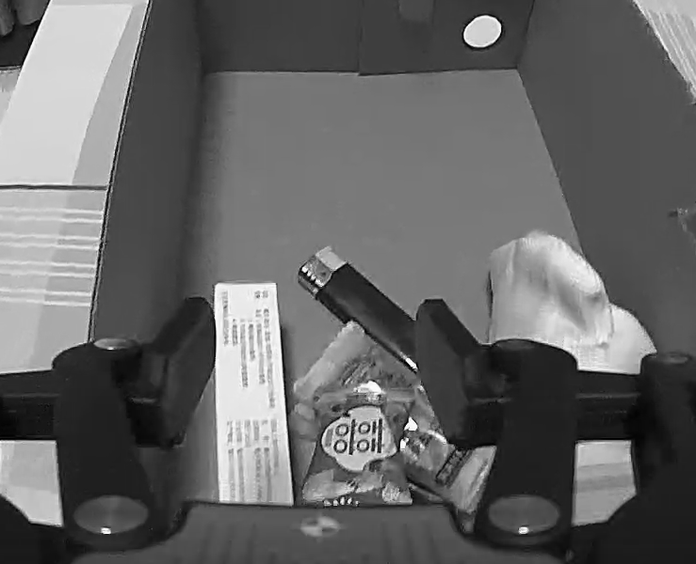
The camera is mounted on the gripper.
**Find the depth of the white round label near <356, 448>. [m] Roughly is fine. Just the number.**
0.25

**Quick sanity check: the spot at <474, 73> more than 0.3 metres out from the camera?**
yes

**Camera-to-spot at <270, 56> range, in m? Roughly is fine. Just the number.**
0.41

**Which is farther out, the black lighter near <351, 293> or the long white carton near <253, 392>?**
black lighter

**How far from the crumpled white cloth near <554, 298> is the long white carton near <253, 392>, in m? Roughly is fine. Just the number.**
0.12

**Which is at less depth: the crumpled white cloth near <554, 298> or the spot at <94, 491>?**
spot at <94, 491>

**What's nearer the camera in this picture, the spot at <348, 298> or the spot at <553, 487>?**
spot at <553, 487>

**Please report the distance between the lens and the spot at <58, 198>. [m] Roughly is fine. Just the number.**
0.36

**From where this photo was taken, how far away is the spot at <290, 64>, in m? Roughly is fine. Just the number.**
0.42

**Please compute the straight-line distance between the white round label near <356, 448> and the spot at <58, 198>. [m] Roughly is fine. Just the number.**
0.22

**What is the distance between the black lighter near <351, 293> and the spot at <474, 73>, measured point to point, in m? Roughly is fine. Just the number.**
0.19

